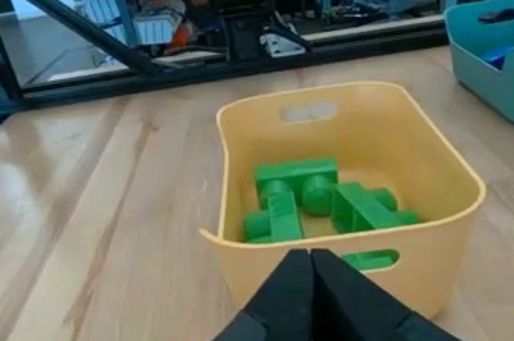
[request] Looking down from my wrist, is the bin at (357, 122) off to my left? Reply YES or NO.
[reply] NO
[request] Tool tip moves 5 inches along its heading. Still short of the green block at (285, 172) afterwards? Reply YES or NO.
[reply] YES
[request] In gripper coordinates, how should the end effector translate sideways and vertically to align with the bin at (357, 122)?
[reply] 2.6 inches right, then 1.4 inches down
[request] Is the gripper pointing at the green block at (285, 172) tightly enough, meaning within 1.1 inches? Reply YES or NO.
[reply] NO
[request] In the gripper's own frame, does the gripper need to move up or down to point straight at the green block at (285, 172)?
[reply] down
